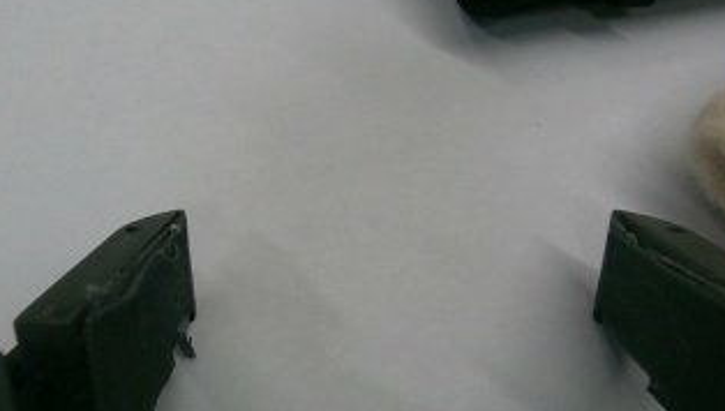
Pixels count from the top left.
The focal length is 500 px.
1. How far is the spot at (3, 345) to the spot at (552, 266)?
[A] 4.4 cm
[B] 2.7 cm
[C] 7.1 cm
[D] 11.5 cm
D
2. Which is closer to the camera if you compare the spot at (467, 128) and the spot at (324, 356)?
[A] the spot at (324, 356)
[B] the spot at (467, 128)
A
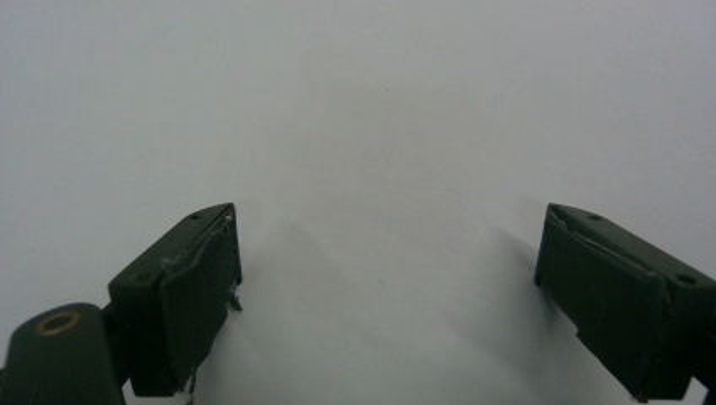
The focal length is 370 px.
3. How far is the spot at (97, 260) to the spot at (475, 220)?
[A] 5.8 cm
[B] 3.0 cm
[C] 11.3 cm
C
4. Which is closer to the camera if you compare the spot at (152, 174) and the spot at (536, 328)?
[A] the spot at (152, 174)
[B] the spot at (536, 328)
B
